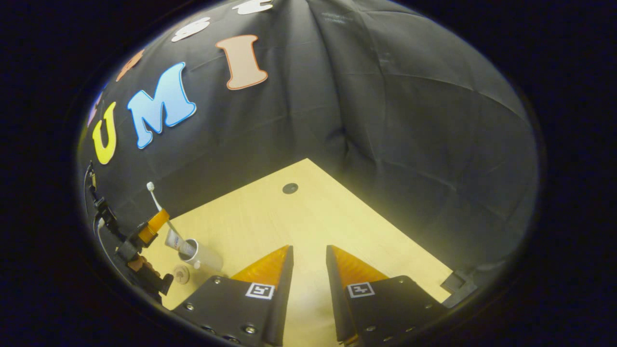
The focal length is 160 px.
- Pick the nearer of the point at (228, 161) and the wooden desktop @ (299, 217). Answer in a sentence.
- The wooden desktop @ (299, 217) is in front.
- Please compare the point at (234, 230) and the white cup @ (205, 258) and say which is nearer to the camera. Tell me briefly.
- The white cup @ (205, 258).
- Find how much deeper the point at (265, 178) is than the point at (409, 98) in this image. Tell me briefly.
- By about 31.1 cm.
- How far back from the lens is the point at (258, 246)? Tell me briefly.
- Around 36.5 cm.
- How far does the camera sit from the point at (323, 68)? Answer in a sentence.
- The depth is 47.4 cm.
